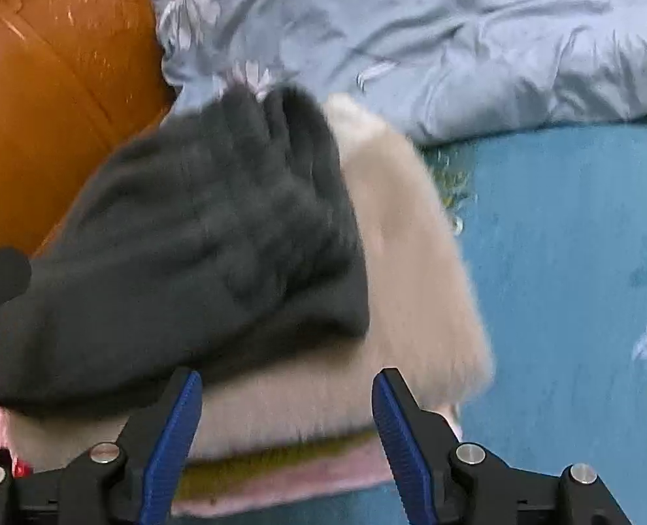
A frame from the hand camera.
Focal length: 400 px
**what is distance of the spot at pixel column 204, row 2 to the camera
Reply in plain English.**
0.534m or so.

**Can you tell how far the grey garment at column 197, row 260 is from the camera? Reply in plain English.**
Approximately 0.144m.

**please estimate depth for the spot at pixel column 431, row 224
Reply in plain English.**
About 0.190m.

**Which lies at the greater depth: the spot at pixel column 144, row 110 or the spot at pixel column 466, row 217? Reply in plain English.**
The spot at pixel column 144, row 110 is the farther one.

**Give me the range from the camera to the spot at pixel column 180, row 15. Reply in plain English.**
That's 0.550m.

